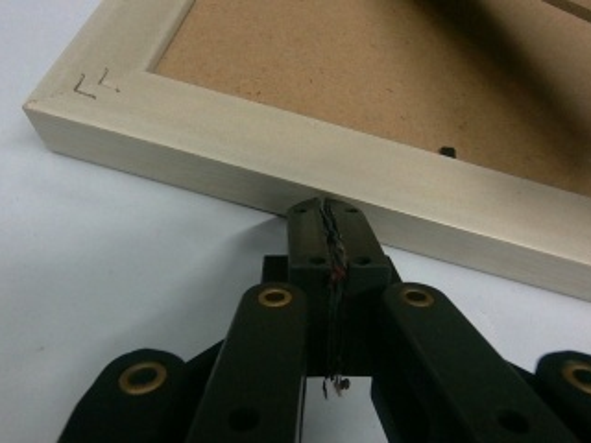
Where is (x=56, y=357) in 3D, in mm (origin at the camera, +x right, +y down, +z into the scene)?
(-72, 41, 118)

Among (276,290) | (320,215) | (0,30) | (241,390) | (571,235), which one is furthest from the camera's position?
(0,30)

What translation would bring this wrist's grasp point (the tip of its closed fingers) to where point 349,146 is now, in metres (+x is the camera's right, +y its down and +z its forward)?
(0.011, -0.032, 0.022)

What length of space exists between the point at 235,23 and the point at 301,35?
32 millimetres

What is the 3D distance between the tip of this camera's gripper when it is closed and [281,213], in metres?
0.030

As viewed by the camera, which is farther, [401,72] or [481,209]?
[401,72]

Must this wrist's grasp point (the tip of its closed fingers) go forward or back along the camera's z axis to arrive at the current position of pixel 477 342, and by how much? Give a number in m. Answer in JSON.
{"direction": "back", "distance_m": 0.051}

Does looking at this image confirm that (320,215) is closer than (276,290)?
No

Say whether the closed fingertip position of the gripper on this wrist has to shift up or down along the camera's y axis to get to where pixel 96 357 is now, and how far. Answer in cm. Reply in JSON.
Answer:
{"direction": "down", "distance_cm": 3.5}

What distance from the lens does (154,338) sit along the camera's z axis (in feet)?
0.415

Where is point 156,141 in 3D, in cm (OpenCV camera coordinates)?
(-4.2, -2.4, 11.8)

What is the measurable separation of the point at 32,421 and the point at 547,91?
25.6 cm

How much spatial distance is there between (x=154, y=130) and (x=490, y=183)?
11.3 cm

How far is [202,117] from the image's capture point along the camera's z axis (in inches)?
5.04

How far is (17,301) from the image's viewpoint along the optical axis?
122 mm

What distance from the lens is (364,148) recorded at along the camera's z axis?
136 millimetres

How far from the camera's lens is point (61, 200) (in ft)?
0.465

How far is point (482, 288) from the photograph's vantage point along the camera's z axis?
142 millimetres

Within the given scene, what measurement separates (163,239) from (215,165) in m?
0.038

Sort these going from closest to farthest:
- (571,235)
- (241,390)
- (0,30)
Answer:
(241,390), (571,235), (0,30)

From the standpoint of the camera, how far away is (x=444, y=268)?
0.474 feet

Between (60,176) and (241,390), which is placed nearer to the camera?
(241,390)

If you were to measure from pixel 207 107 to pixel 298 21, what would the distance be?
9.7 cm

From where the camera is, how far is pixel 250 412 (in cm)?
5.0

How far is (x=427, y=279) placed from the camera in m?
0.140

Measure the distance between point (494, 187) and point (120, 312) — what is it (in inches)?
5.20

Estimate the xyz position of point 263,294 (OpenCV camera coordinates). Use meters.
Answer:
(-0.006, 0.013, 0.072)
